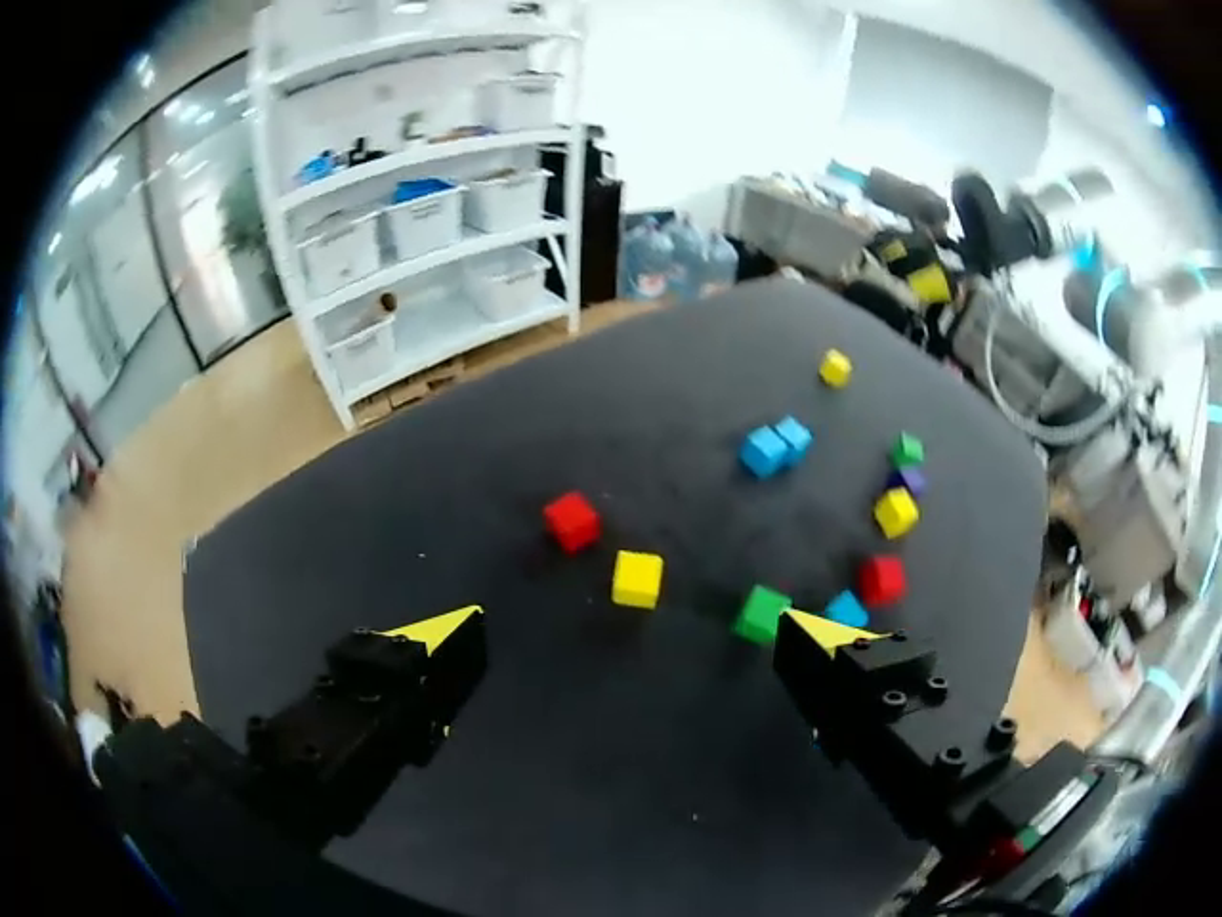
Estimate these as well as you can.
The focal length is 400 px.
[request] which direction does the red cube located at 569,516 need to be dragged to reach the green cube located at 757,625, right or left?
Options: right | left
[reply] right
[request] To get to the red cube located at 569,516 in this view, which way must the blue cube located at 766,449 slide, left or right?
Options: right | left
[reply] left
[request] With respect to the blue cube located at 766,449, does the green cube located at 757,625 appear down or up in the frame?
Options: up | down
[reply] down
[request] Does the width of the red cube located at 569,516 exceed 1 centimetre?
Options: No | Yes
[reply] Yes
